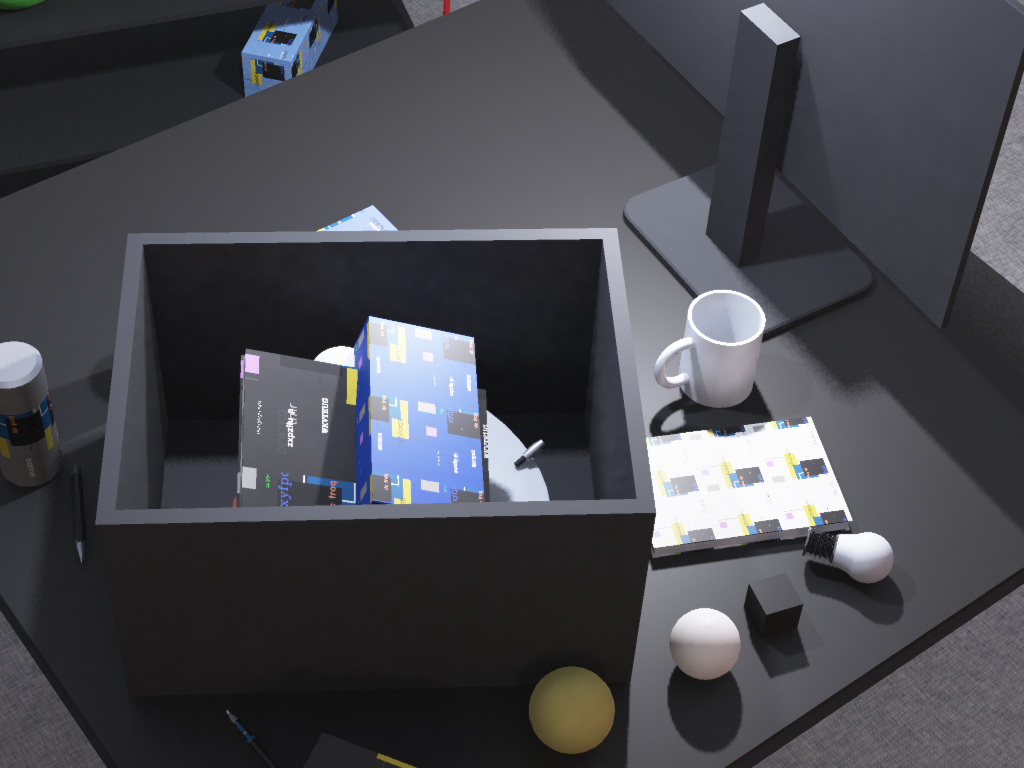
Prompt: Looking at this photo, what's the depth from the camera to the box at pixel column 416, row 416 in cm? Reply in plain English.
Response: The box at pixel column 416, row 416 sits 145 centimeters from the camera.

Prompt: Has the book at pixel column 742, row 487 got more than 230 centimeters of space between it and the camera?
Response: no

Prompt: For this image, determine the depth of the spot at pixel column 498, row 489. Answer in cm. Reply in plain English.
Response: The spot at pixel column 498, row 489 sits 160 centimeters from the camera.

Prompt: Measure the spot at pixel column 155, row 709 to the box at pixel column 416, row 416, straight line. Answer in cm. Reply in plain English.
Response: The box at pixel column 416, row 416 lies at a distance from the spot at pixel column 155, row 709 of about 32 centimeters.

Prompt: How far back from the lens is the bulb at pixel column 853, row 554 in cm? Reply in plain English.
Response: Looking through the camera, the bulb at pixel column 853, row 554 is about 159 centimeters away.

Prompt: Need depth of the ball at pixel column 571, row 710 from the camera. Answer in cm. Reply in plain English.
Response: In camera coordinates, the ball at pixel column 571, row 710 has a depth of 144 centimeters.

